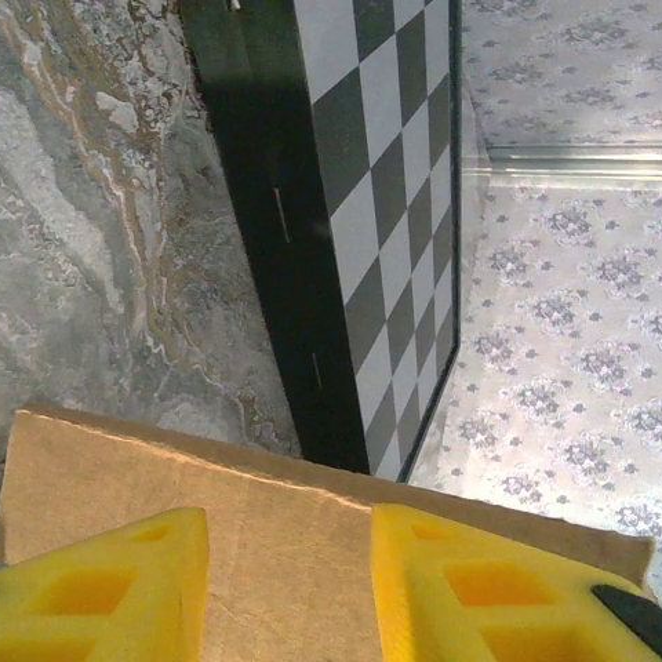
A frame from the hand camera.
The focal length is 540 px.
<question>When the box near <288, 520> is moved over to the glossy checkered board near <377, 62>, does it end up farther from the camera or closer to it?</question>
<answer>farther</answer>
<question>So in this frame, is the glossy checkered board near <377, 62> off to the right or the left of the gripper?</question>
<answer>right</answer>
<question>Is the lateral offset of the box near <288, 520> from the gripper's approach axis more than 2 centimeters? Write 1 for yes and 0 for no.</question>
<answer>0</answer>
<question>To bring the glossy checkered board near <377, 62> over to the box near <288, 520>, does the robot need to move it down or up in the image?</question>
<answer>down</answer>
